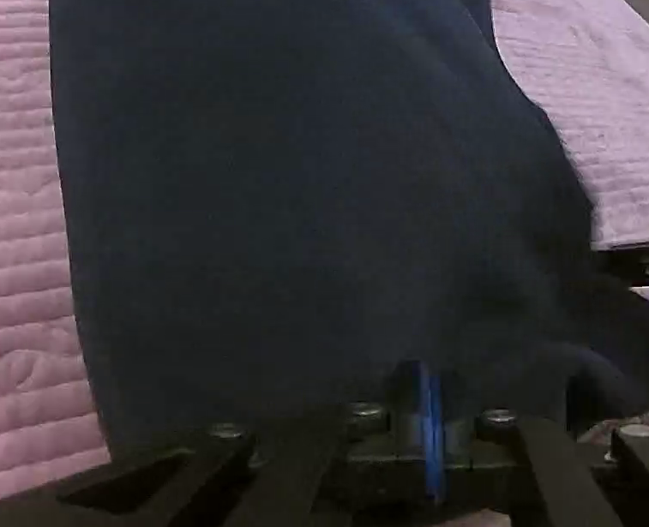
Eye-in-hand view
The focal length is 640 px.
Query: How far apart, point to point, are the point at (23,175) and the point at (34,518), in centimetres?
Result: 16.1
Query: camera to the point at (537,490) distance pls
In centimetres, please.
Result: 7.6
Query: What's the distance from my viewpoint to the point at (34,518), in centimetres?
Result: 6.9
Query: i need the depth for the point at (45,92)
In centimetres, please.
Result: 22.9
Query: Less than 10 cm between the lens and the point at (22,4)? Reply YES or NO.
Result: NO.
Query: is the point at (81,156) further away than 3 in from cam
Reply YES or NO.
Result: YES.
